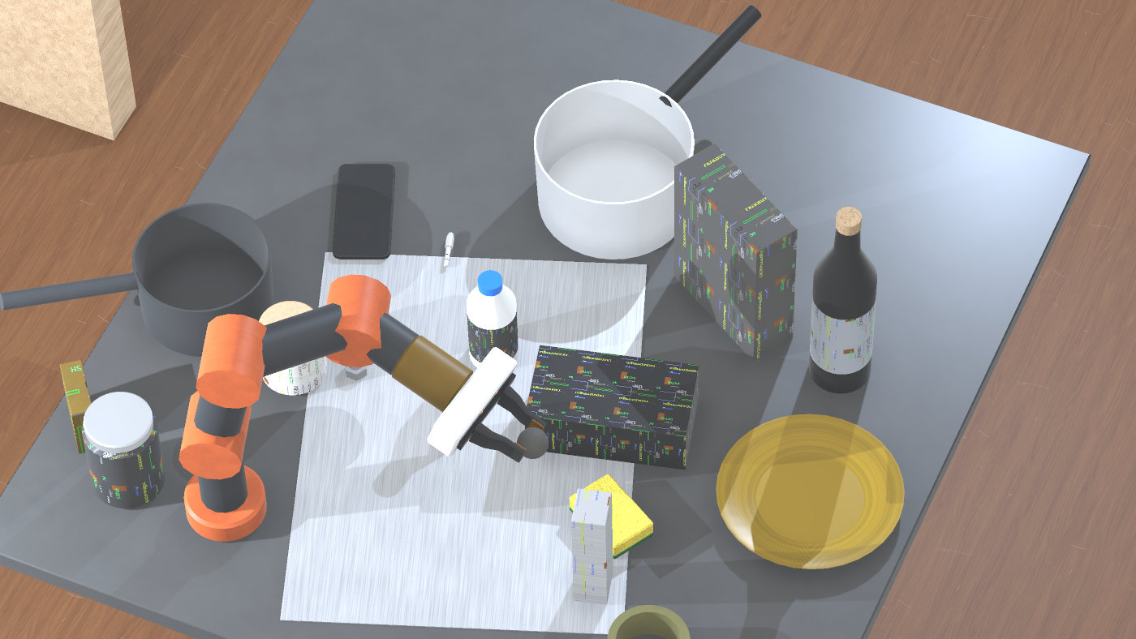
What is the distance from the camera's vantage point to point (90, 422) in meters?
4.893

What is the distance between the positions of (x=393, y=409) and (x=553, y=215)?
33.2cm

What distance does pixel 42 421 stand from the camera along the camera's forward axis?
5813mm

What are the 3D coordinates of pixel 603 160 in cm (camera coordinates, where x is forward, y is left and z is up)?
(527.9, -4.5, 20.2)

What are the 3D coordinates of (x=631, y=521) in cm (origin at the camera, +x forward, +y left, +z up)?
(491.8, -7.6, -23.9)

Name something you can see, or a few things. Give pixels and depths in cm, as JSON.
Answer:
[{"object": "ball", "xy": [533, 442], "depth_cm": 477.7}, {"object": "box", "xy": [592, 546], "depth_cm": 478.3}]

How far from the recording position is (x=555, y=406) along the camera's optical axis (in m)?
4.966

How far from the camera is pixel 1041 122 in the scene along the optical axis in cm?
610.6

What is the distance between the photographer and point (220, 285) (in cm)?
516.9

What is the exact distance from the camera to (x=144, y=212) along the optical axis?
19.796ft

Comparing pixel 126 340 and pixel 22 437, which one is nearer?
pixel 126 340

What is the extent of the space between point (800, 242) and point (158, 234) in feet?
2.630

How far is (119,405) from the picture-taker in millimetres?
4907

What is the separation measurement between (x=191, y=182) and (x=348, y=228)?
0.900 m

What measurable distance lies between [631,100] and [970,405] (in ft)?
1.938

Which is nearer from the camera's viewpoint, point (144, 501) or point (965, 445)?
point (144, 501)

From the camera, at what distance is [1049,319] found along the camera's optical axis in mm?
5889

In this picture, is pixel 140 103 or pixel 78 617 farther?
pixel 140 103
